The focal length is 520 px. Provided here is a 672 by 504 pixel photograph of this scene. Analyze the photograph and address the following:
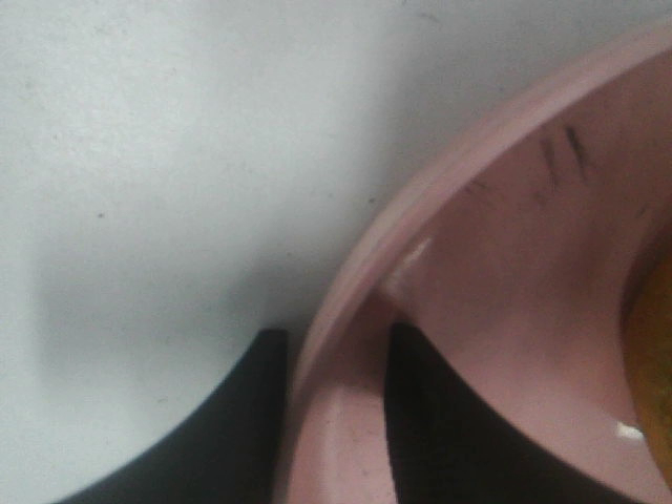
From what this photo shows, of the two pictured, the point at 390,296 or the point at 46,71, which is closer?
the point at 46,71

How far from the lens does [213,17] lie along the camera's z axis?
90 mm

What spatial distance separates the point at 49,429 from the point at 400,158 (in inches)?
3.81

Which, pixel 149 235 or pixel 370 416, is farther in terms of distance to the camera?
pixel 370 416

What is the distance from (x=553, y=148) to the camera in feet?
0.343

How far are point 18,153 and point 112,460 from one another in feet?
0.238

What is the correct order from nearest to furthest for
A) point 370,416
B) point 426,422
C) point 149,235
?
point 426,422, point 149,235, point 370,416

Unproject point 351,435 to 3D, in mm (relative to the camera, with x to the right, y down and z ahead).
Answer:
(4, 49, 126)

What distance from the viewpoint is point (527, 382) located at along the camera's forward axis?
126mm

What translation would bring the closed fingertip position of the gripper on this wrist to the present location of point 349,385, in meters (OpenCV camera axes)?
(0.003, 0.004, 0.001)

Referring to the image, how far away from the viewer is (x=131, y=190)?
0.327 feet

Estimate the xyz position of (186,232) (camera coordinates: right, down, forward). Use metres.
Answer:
(-0.030, 0.000, 0.104)

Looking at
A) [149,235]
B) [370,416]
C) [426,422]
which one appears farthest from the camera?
[370,416]

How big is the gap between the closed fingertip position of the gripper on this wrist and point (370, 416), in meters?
0.016

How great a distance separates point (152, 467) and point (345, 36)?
75 mm

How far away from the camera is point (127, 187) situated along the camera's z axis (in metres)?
0.099

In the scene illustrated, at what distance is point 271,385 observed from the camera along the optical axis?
9.2cm

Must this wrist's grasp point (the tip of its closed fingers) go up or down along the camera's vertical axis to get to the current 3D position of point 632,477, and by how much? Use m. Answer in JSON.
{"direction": "down", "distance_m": 0.033}

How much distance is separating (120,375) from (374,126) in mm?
76

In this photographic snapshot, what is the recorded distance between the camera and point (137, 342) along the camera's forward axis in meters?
0.112

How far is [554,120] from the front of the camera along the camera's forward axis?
10.2cm

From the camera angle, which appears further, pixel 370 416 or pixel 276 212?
pixel 370 416

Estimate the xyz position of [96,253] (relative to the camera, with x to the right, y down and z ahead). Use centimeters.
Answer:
(-4.7, 0.4, 10.3)

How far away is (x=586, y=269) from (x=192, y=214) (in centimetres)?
8.5

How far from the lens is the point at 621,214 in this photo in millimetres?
112

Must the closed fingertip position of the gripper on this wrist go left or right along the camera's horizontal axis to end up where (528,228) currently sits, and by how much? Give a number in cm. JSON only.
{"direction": "right", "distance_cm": 4.0}

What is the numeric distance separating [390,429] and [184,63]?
0.275 ft
